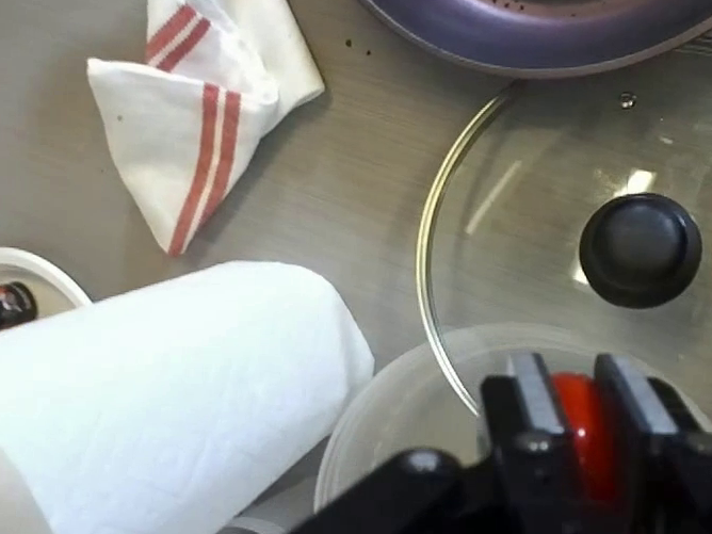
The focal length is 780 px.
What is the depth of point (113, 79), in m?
0.494
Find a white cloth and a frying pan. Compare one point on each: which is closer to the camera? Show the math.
White cloth: pixel (191, 103), depth ~ 50.3 cm
Frying pan: pixel (536, 7), depth ~ 45.7 cm
Depths: 45.7 < 50.3
Answer: frying pan
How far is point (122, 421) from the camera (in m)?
0.351
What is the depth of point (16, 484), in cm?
30.8
